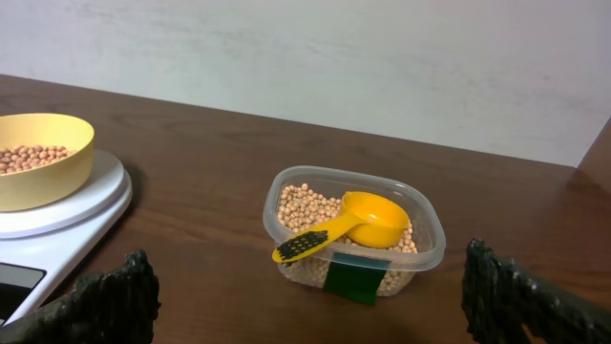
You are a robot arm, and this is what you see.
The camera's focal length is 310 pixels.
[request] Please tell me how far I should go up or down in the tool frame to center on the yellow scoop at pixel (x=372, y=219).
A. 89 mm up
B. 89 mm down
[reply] B. 89 mm down
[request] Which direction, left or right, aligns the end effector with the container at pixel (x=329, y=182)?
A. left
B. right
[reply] B. right
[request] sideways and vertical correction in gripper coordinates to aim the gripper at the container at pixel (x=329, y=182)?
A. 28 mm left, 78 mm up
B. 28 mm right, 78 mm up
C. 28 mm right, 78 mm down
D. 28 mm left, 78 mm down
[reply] C. 28 mm right, 78 mm down
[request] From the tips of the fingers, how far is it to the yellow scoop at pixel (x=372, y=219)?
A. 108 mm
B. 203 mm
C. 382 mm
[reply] B. 203 mm
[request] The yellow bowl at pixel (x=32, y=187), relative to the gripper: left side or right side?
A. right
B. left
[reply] B. left
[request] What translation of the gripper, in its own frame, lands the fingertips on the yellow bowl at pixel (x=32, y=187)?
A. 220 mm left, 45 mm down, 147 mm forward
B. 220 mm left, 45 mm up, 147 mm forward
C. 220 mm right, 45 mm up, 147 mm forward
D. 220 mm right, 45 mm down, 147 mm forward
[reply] A. 220 mm left, 45 mm down, 147 mm forward
